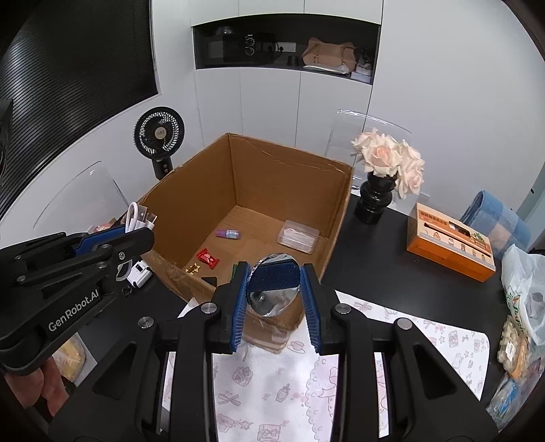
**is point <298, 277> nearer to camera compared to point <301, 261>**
Yep

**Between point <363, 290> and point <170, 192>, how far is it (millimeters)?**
Roughly 437 mm

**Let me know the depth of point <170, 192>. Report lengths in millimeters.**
Roughly 330 mm

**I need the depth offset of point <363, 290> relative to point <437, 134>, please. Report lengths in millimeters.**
Roughly -472 mm

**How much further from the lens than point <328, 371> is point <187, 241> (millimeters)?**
Roughly 119 mm

